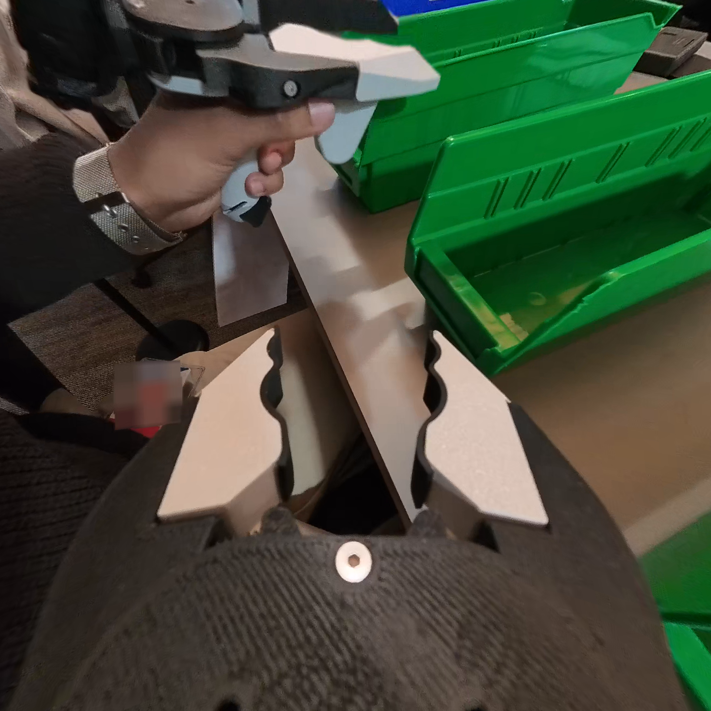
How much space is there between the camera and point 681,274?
0.458ft

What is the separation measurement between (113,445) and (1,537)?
0.308 ft

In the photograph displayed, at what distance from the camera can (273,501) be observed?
0.072 metres

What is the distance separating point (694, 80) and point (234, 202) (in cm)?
28.3

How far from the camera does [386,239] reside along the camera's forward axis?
26.4cm

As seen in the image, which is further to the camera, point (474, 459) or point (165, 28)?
point (165, 28)

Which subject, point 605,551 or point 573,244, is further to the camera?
point 573,244

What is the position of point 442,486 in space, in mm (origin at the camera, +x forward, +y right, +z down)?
(69, 20, 30)

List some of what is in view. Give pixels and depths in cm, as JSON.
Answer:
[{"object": "green bin", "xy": [558, 277], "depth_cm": 23.3}]

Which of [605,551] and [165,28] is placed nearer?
[605,551]

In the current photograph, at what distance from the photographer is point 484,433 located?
0.079m

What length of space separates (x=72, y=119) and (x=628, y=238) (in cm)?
97.5

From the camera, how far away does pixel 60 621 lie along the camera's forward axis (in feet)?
0.152

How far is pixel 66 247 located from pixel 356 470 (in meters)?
0.308

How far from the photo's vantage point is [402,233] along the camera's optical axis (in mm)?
267

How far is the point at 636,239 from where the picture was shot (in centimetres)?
25.0

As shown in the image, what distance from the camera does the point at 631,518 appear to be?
5.98 inches

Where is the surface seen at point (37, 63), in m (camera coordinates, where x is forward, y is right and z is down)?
(0.122, -0.129, -0.119)
